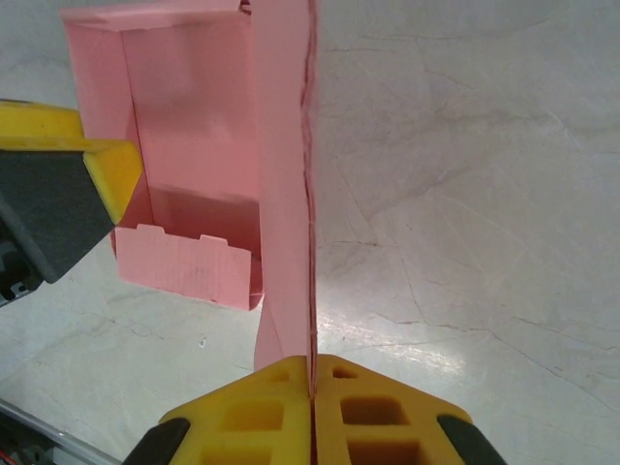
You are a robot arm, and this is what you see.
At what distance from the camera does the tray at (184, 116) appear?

24.2 centimetres

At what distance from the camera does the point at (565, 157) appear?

19.2 centimetres

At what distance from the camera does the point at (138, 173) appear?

18.5 centimetres

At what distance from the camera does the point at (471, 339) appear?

22.8 centimetres

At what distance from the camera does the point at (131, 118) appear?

24.6 centimetres

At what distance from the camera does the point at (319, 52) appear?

21.9 centimetres

